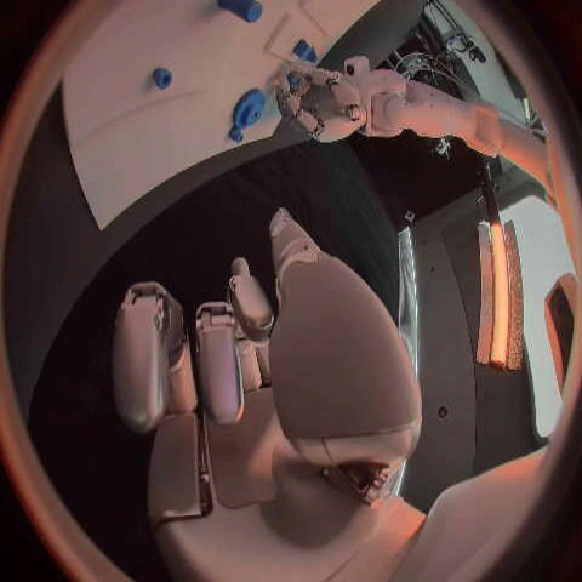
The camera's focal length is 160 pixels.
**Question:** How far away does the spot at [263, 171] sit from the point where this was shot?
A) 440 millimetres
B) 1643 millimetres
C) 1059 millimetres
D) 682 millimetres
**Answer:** A

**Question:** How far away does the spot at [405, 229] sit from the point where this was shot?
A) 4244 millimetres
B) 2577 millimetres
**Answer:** B

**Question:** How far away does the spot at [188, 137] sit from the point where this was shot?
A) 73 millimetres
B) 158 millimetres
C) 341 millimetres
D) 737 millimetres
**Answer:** B

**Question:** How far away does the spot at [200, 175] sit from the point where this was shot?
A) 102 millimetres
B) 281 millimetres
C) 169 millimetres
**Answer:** B

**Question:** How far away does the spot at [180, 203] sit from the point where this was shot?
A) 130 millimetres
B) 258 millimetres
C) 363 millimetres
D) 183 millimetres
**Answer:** B

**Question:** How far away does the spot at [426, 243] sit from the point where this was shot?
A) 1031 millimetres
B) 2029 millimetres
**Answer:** B

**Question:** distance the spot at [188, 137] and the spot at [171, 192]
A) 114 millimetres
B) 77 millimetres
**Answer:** A

